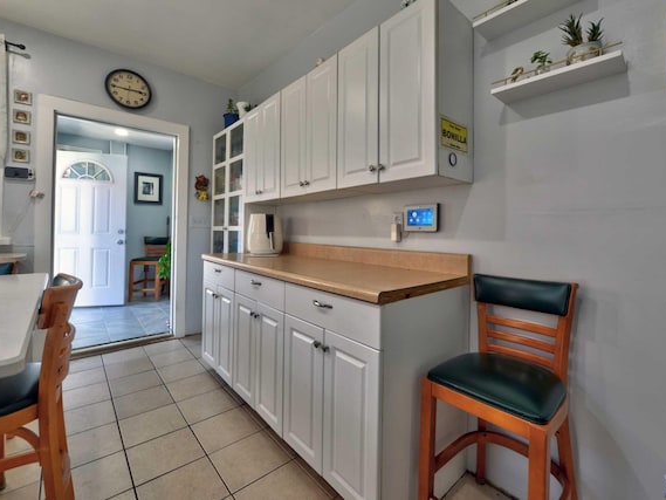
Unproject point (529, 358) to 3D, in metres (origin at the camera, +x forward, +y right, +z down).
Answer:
(1.22, 0.81, 0.45)

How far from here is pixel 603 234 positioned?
1090 mm

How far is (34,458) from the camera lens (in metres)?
1.03

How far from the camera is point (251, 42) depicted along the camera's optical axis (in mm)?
2572

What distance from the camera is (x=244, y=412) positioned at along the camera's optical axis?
191 cm

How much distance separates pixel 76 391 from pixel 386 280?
232 centimetres

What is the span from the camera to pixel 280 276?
1.51m

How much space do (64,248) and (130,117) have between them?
2.52m

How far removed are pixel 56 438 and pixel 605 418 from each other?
1907mm

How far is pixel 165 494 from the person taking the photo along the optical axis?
1318 mm

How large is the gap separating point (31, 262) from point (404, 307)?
2973mm

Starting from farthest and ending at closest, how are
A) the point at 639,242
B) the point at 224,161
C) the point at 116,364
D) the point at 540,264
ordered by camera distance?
the point at 224,161 → the point at 116,364 → the point at 540,264 → the point at 639,242

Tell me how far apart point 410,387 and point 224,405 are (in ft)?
4.56

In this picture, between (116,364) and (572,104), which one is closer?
(572,104)

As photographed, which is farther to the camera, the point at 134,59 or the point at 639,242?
the point at 134,59

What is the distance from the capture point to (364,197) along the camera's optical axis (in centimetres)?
196

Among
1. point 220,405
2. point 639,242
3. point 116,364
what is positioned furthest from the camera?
point 116,364

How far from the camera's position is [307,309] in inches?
53.5

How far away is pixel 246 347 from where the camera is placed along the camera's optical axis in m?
1.84

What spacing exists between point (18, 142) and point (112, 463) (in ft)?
8.07

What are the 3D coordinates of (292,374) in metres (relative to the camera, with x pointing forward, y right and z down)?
(1.45, -0.19, 0.59)

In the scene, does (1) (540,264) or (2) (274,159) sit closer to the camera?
(1) (540,264)

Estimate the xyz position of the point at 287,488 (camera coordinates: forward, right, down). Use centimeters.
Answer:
(135, -20, 105)
